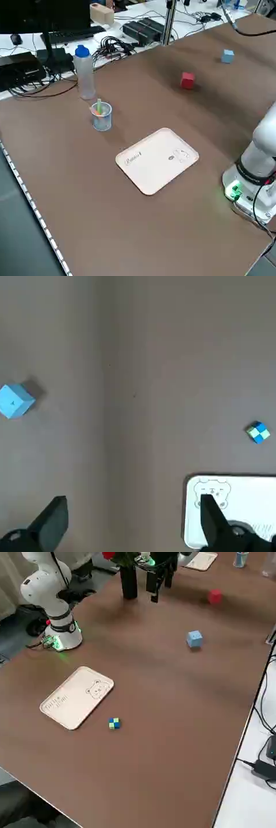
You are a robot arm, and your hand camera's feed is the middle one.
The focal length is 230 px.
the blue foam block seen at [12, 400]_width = 8.4 centimetres.
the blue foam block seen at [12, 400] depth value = 53.8 centimetres.
